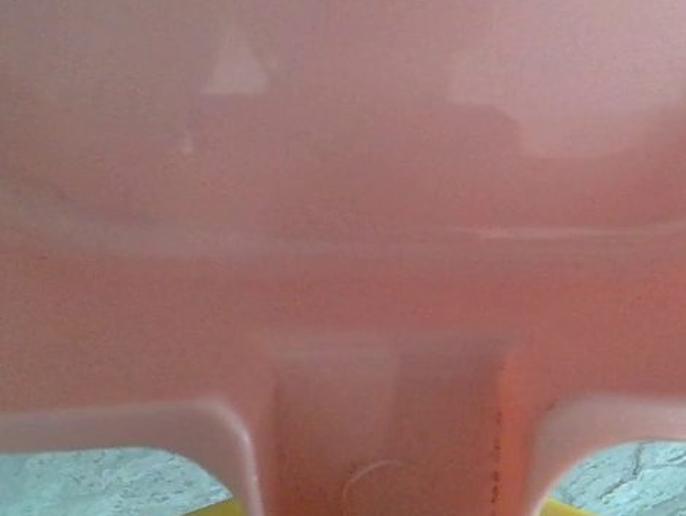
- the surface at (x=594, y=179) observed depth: 2.9 inches
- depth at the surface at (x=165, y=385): 1.9 inches
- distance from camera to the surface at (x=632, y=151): 2.9 inches
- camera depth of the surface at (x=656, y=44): 2.7 inches
